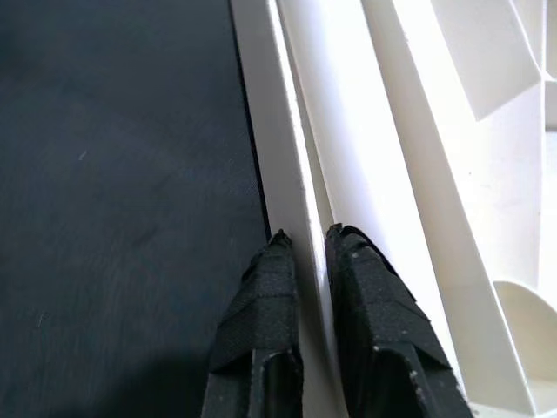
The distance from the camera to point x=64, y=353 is 0.118 metres.
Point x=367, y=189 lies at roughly 0.108 metres from the camera.
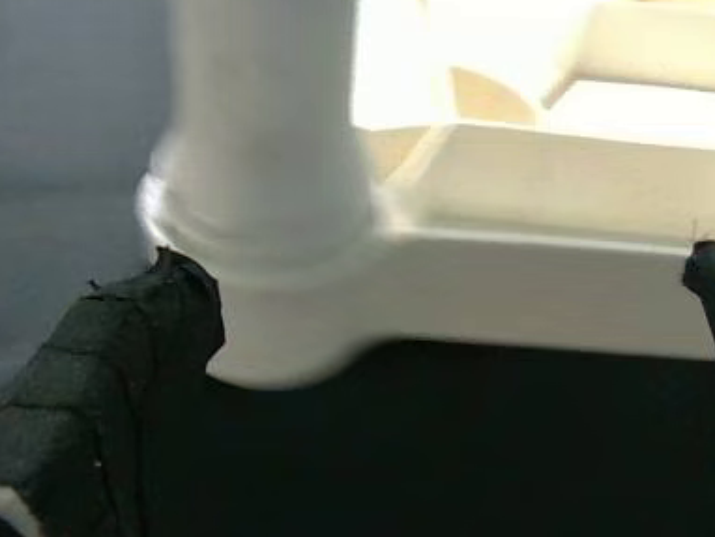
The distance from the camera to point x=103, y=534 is 0.073 metres.
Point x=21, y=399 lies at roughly 0.069 metres from the camera.
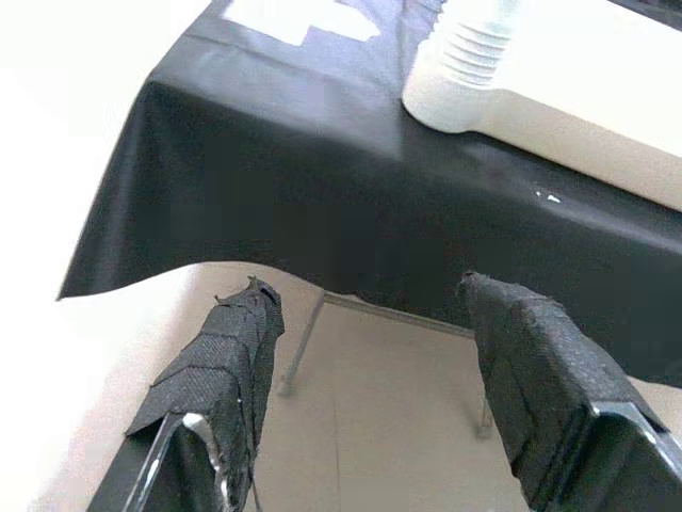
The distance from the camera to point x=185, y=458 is 0.060 metres.
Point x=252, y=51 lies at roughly 0.334 metres from the camera.
